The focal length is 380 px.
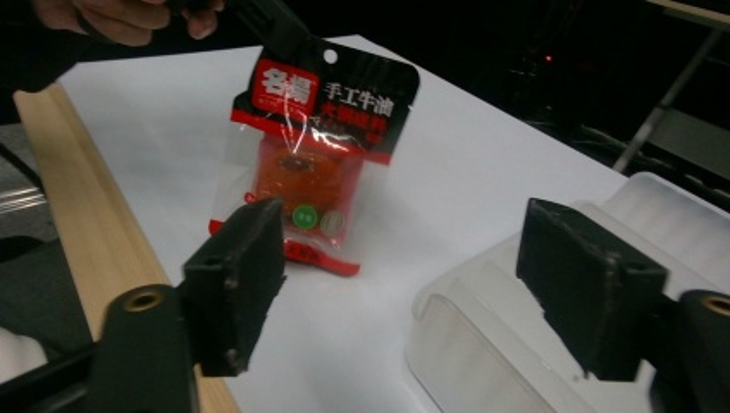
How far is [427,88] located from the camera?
0.586 m

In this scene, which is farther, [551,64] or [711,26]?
[551,64]

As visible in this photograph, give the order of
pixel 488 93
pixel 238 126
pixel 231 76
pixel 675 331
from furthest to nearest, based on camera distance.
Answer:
pixel 488 93 > pixel 231 76 > pixel 238 126 > pixel 675 331

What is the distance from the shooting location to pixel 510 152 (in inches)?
18.56

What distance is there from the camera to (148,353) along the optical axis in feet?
0.168

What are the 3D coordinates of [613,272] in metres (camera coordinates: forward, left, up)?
(0.066, -0.044, -0.012)

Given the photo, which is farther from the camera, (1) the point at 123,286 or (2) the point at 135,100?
(2) the point at 135,100

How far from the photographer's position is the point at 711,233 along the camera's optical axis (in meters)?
0.265

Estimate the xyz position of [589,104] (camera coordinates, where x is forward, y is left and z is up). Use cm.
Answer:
(154.5, -93.6, 42.4)

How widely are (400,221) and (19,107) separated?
455 millimetres

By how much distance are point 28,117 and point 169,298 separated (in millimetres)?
503

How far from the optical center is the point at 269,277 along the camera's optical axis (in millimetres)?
83

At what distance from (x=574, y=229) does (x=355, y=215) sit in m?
0.196

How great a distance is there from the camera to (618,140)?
1.670 meters

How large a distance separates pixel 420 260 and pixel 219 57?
45.8 centimetres

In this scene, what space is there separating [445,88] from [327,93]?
0.408 m

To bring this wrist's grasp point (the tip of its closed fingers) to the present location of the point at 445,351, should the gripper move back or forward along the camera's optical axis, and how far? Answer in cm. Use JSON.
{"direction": "forward", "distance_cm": 7.4}

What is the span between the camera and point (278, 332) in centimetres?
24.5

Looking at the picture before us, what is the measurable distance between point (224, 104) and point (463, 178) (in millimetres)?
303

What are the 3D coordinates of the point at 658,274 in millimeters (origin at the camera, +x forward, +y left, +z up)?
(64, -51, -12)

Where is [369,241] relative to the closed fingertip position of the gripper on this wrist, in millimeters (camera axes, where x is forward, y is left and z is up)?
(206, 5, -24)

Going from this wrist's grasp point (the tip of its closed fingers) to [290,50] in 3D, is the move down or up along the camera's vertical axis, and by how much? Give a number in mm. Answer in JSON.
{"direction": "up", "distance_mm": 102}

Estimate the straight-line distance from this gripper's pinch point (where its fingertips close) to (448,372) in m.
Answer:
0.116

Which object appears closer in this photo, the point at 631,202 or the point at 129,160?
the point at 631,202

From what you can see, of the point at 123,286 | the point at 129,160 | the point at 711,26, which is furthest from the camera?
the point at 711,26

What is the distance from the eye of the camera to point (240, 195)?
0.869ft

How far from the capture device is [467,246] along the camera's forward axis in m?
0.330
